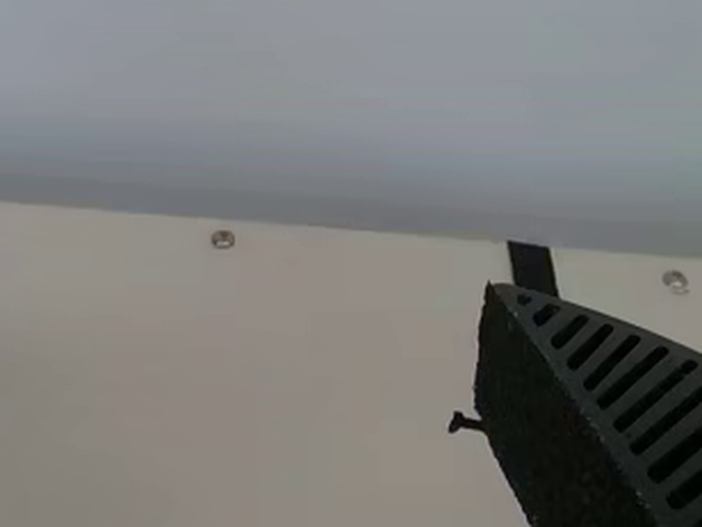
### Estimate how far from the lens the point at x=272, y=163 is.
approximately 0.55 metres

### depth from camera for the point at x=10, y=384
approximately 0.42 metres

### Can you tell if the point at x=425, y=247 is more than 0.3 metres away from the camera?
yes

### I'd like the distance from the camera to the point at x=543, y=17.
approximately 0.50 metres

### How far away does the point at x=226, y=7 sit from the point where this was shot?
approximately 0.49 metres

### The point at x=425, y=247 is how far from the point at x=226, y=7?
approximately 0.17 metres

